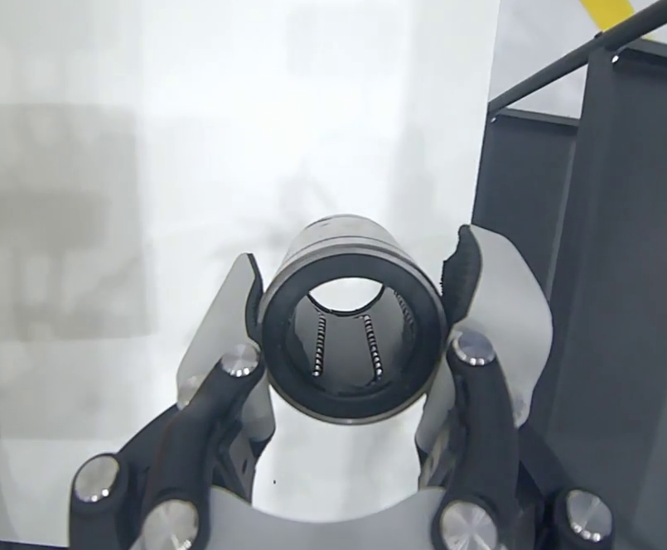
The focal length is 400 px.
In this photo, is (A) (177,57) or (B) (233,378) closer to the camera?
(B) (233,378)

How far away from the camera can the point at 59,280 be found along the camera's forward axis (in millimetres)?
260

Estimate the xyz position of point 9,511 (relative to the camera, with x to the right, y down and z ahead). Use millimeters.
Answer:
(-247, 180, 291)

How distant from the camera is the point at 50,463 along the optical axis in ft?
0.937

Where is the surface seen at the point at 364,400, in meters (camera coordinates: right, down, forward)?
(0.007, 0.034, 0.107)

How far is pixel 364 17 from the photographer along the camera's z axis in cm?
24.0

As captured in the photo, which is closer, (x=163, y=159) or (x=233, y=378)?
(x=233, y=378)

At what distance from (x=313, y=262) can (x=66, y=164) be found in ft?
0.757

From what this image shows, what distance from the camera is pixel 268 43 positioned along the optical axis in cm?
23.9

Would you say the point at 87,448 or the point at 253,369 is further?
the point at 87,448

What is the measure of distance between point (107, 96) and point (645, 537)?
0.885 meters

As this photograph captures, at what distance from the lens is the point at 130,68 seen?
23.6 centimetres

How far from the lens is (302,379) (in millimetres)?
106

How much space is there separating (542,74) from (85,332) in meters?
0.693

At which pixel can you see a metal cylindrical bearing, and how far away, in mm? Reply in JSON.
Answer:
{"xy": [347, 351], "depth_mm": 130}

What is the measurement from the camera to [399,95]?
0.823 ft

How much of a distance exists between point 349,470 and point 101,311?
0.695 feet

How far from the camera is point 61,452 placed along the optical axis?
28.5 cm
